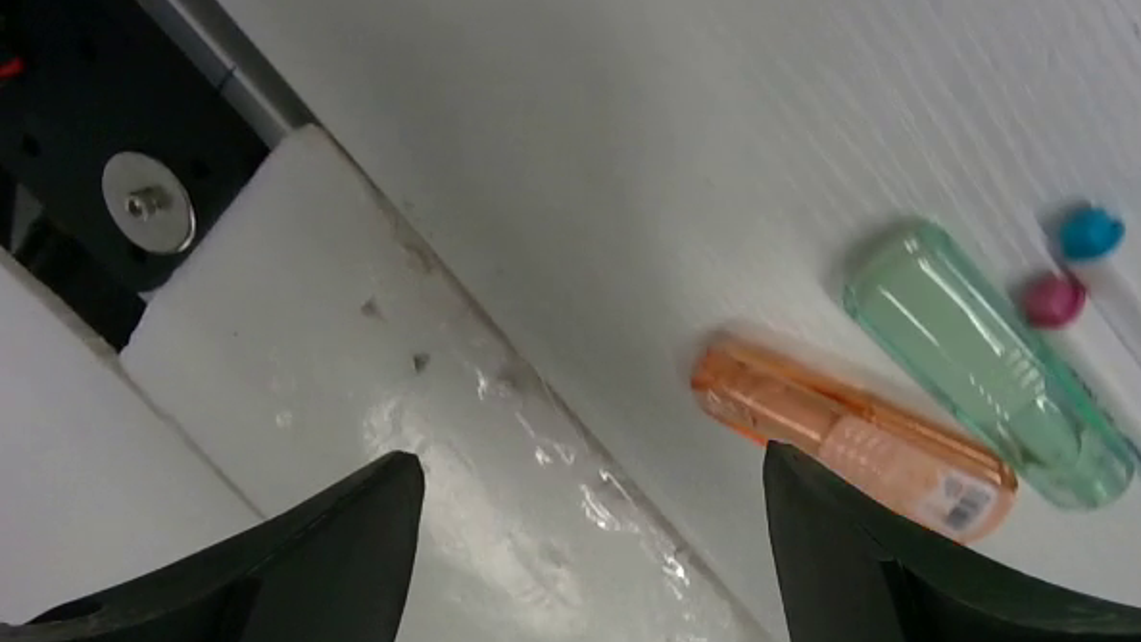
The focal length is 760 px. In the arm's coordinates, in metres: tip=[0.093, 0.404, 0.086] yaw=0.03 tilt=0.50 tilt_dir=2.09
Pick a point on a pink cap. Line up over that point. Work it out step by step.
Pink cap: pixel (1057, 298)
Going straight down, the gripper lands at: (656, 346)
Offset right in the picture ≈ 0.092 m
Offset up in the picture ≈ 0.022 m
Picture right, in the arm's axes = (cos(yaw), sin(yaw)) = (cos(0.03), sin(0.03)) = (1.000, 0.030)
Picture up, in the arm's axes = (-sin(yaw), cos(yaw)) = (-0.030, 1.000)
Move = offset right × picture right + offset up × picture up = 0.092 × (1.000, 0.030) + 0.022 × (-0.030, 1.000) = (0.091, 0.025) m
Goal = tip + move = (0.093, 0.404) + (0.091, 0.025) = (0.184, 0.429) m
Length of the move = √(0.091² + 0.025²) = 0.094 m
Lined up to begin with (within 0.02 m)? 0.094 ≥ 0.02, so no
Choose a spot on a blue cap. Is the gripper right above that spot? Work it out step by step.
Blue cap: pixel (1090, 235)
Going straight down, the gripper lands at: (656, 346)
Offset right in the picture ≈ 0.095 m
Offset up in the picture ≈ 0.036 m
Picture right, in the arm's axes = (cos(yaw), sin(yaw)) = (cos(0.03), sin(0.03)) = (1.000, 0.030)
Picture up, in the arm's axes = (-sin(yaw), cos(yaw)) = (-0.030, 1.000)
Move = offset right × picture right + offset up × picture up = 0.095 × (1.000, 0.030) + 0.036 × (-0.030, 1.000) = (0.094, 0.039) m
Goal = tip + move = (0.093, 0.404) + (0.094, 0.039) = (0.187, 0.443) m
Length of the move = √(0.094² + 0.039²) = 0.102 m
Lined up (within 0.02 m)? 0.102 ≥ 0.02, so no
